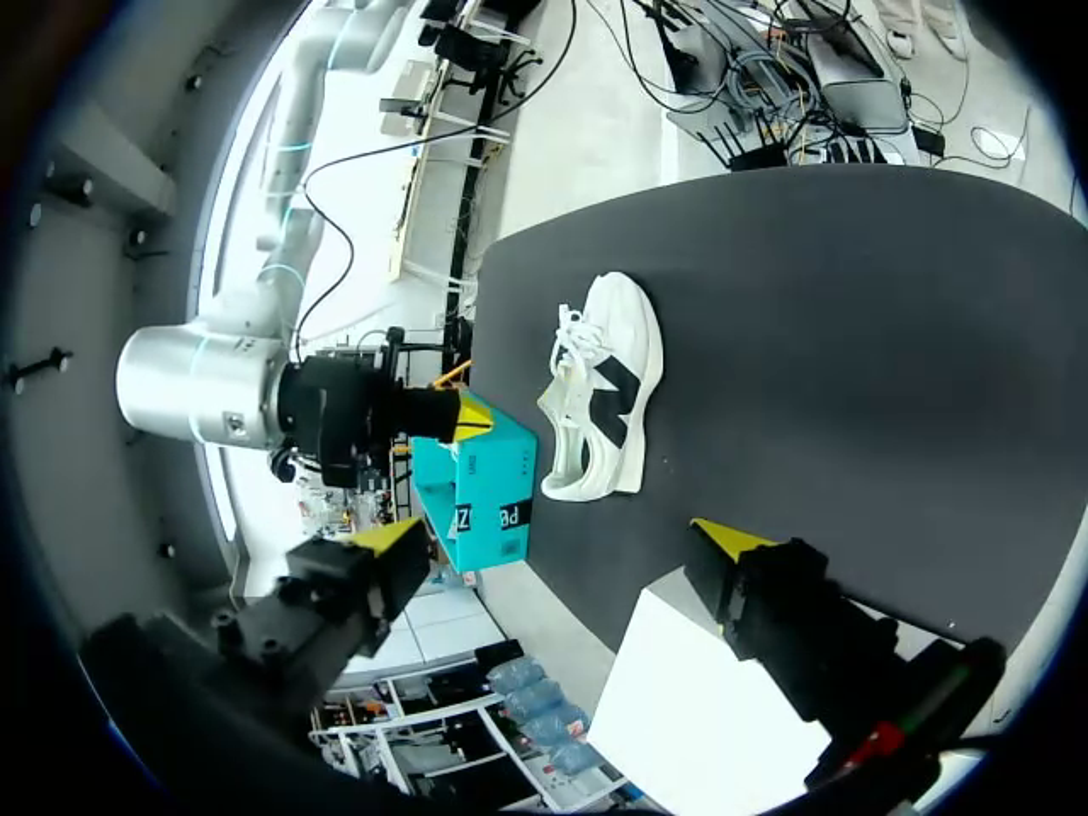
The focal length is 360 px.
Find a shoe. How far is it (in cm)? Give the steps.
Pixel: (606, 352)
Endpoints: (578, 500), (621, 274)
Size in the image = sqrt((621 - 578)**2 + (500 - 274)**2) = 230 px
True size ~ 28.0 cm
Distance = focal length * true size / size in the image = 360 * 28.0 / 230 = 43.8 cm
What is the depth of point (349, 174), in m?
2.432
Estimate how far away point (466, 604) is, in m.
3.025
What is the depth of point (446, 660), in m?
2.319
